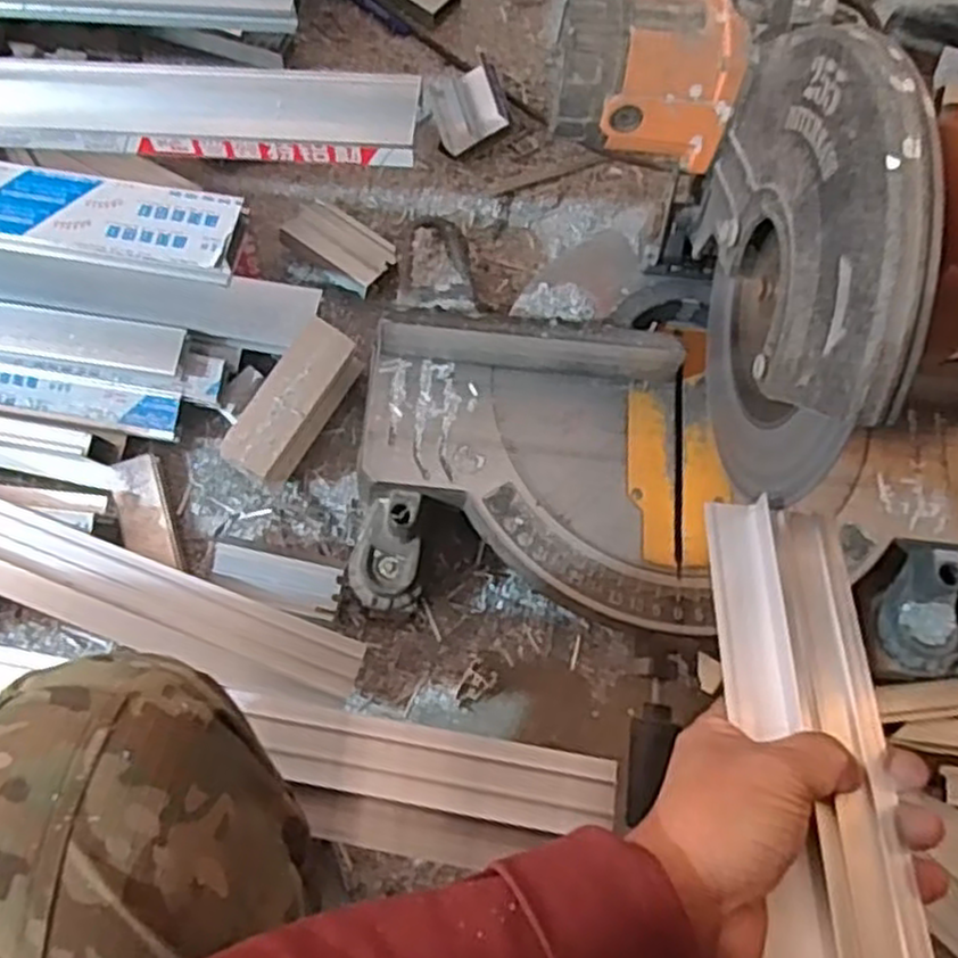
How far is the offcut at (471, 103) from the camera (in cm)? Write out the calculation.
Endpoints: (442, 73), (469, 152)
Physical span ≈ 8.6 cm
Apparent span = √((469 - 442)² + (152 - 73)²) = 83 px
Focal length ≈ 850 px
Depth = focal length × physical span / apparent span = 850 × 8.6 / 83 = 88.1 cm
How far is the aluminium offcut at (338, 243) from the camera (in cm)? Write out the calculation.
Endpoints: (294, 215), (382, 276)
Physical span ≈ 10.6 cm
Apparent span = √((382 - 294)² + (276 - 215)²) = 107 px
Depth = focal length × physical span / apparent span = 850 × 10.6 / 107 = 84.2 cm
